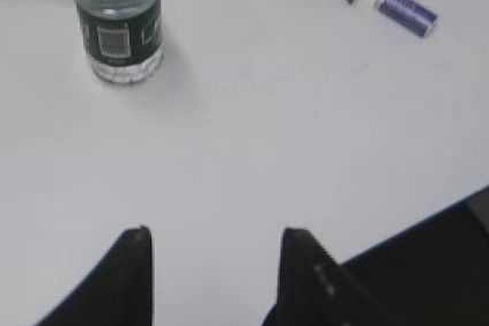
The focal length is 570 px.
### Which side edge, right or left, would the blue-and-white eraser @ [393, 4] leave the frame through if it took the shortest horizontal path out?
right

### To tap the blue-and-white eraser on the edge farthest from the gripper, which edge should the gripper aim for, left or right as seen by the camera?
right

